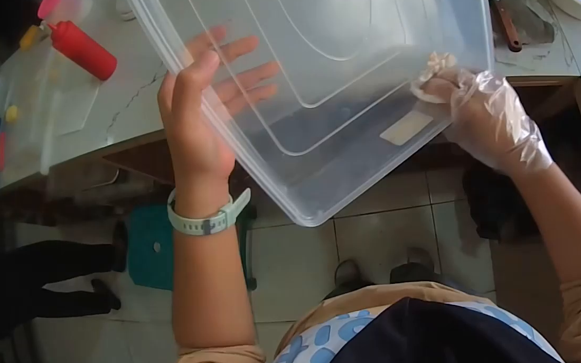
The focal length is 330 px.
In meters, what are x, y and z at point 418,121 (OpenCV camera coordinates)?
(0.136, -0.067, 0.329)

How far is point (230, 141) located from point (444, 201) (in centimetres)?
113.6

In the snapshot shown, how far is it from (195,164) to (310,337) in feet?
0.539

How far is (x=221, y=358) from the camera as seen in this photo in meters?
0.277

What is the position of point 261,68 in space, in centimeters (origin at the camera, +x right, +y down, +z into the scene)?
(-2.9, -10.0, 28.1)

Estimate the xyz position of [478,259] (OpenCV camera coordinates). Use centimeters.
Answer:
(69.6, 30.1, 105.3)

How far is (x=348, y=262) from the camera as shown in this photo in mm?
1185

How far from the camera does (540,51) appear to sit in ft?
1.455

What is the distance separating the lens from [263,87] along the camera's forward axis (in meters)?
0.290

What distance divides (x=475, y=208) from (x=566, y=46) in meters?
0.565

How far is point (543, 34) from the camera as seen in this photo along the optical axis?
1.392 ft

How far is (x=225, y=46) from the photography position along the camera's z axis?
0.258 metres

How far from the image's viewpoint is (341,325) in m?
0.256

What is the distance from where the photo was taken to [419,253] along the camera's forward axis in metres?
1.153

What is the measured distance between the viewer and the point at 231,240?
0.293m
